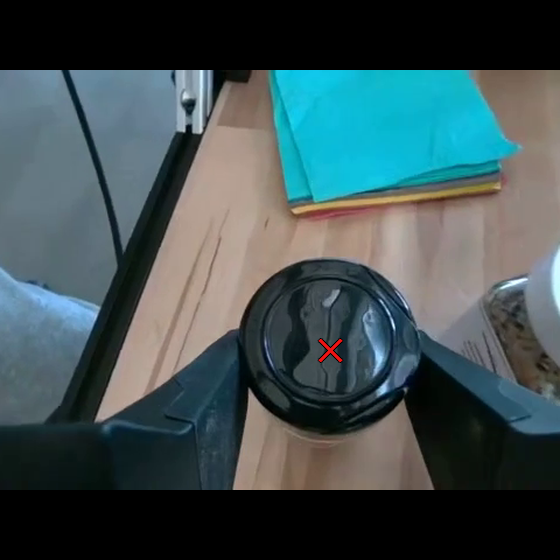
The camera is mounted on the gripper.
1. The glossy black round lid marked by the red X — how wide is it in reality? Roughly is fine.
I'd put it at 0.04 m.
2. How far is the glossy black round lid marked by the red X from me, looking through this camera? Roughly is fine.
It's about 0.09 m away.
